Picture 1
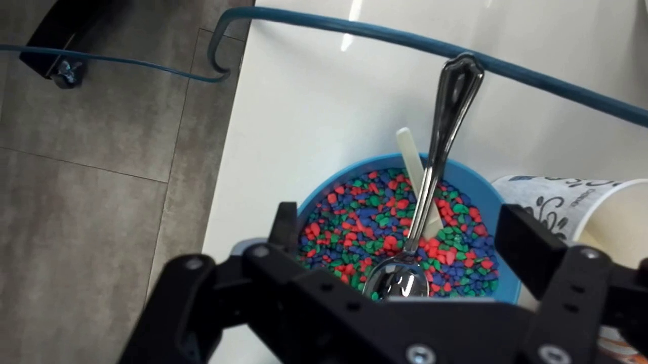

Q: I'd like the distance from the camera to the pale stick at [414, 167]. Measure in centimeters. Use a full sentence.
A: The pale stick at [414, 167] sits 23.8 cm from the camera.
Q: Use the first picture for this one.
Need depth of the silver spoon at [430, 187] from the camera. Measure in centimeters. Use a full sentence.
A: Seen from the camera, the silver spoon at [430, 187] lies at a depth of 24.3 cm.
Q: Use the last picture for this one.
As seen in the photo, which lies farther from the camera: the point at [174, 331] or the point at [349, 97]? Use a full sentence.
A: Of the point at [174, 331] and the point at [349, 97], the more remote from the camera is the point at [349, 97].
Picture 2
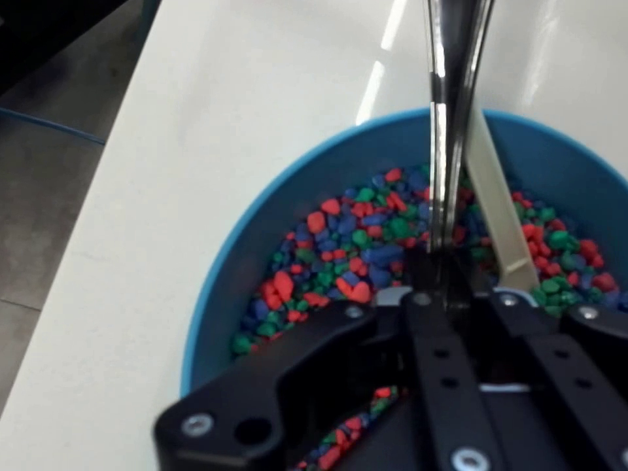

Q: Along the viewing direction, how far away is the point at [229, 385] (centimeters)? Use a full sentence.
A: The photo places the point at [229, 385] at a depth of 9.5 cm.
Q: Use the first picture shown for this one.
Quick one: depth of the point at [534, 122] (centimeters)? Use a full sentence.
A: The range from the camera to the point at [534, 122] is 31.6 cm.
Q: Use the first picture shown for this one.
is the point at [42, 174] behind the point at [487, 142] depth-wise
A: yes
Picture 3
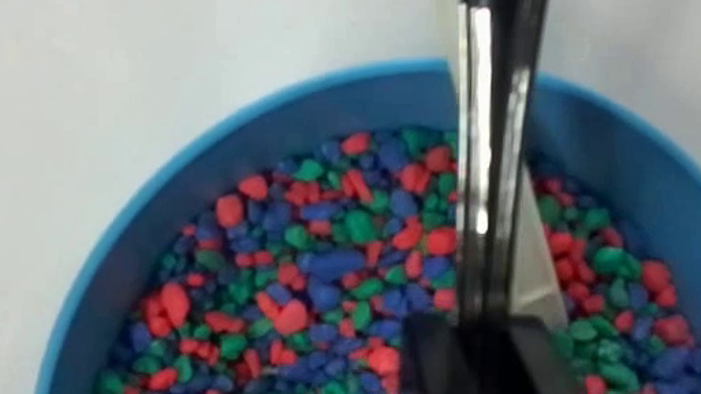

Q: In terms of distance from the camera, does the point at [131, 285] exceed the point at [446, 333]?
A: yes
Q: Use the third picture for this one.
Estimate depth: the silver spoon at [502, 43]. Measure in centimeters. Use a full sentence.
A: The photo places the silver spoon at [502, 43] at a depth of 15.8 cm.
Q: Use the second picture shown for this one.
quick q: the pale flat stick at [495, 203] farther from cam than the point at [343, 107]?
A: no
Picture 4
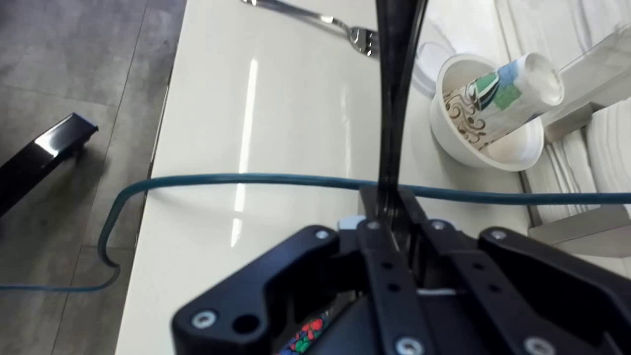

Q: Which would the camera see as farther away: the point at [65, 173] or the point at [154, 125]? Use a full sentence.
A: In this photo, of the point at [65, 173] and the point at [154, 125], the more distant one is the point at [154, 125].
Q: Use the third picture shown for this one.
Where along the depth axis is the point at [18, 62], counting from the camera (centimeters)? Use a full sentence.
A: Relative to the camera, the point at [18, 62] sits at a depth of 25.6 cm.
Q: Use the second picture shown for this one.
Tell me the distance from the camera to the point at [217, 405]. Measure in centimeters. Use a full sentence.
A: The range from the camera to the point at [217, 405] is 9.0 cm.
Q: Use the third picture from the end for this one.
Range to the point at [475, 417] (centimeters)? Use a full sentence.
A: The camera sees the point at [475, 417] at a depth of 7.5 cm.
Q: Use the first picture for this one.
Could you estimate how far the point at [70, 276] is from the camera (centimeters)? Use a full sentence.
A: Measured from the camera, the point at [70, 276] is 109.8 cm away.
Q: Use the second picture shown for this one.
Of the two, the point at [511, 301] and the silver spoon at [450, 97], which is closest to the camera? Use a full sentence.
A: Comparing the point at [511, 301] with the silver spoon at [450, 97], the nearer to the camera is the point at [511, 301].
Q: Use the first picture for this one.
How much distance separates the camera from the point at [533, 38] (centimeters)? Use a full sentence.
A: From where the picture was taken, the point at [533, 38] is about 30.4 cm away.
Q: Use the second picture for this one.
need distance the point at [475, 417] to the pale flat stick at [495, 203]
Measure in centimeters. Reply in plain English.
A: Straight-line distance, the point at [475, 417] to the pale flat stick at [495, 203]: 9.9 cm.
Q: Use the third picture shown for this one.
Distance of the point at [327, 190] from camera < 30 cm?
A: yes
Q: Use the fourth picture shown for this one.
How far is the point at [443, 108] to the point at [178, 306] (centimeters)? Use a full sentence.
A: Taking depth into account, the point at [443, 108] and the point at [178, 306] are 31.9 cm apart.
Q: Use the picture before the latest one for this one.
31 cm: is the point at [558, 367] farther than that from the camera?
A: no
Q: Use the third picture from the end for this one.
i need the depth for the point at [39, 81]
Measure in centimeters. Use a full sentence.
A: The distance between the lens and the point at [39, 81] is 101.7 cm.
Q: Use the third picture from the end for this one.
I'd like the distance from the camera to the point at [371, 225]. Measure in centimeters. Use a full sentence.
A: Judging by eye, the point at [371, 225] is 17.2 cm from the camera.
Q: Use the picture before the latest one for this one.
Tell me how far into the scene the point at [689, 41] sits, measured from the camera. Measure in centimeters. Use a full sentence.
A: Judging by eye, the point at [689, 41] is 29.7 cm from the camera.
